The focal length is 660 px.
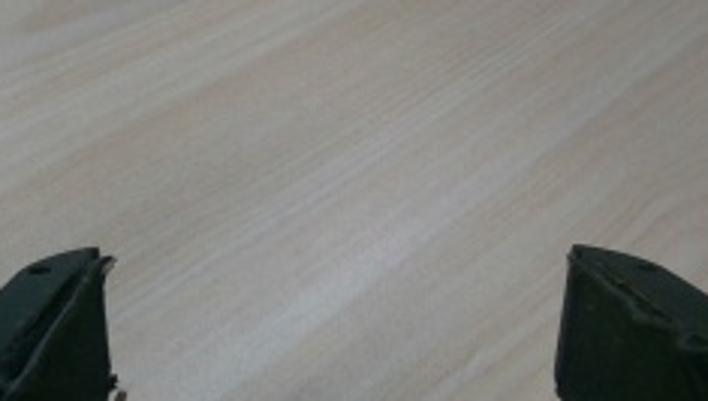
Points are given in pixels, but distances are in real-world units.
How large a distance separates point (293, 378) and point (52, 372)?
0.261 ft

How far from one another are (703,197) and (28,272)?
0.620 feet

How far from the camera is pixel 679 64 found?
0.239 meters

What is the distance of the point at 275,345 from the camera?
0.150m

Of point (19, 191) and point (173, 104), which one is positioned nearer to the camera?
point (19, 191)

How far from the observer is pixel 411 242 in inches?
6.86

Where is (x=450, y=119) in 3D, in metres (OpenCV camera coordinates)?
(0.028, -0.024, 0.204)

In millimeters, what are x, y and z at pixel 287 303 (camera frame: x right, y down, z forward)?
(-16, 25, 158)

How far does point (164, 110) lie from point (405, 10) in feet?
0.306

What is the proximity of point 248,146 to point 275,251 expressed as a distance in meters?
0.036

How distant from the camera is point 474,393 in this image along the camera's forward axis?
153 millimetres

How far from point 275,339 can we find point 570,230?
8.9 centimetres

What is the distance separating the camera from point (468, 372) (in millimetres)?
156

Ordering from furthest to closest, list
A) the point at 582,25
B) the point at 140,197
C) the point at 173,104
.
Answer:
the point at 582,25
the point at 173,104
the point at 140,197

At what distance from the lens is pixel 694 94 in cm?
23.1

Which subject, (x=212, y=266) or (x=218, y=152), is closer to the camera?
(x=212, y=266)

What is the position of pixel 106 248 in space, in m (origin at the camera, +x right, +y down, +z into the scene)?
(-0.062, 0.012, 0.157)

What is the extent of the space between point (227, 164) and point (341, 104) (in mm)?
42

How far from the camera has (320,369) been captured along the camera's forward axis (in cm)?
14.9

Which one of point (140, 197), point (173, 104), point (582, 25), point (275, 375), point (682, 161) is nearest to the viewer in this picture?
point (275, 375)

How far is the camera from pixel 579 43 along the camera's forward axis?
23.7 centimetres

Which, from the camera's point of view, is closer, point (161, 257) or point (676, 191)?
point (161, 257)

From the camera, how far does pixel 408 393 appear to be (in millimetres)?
150
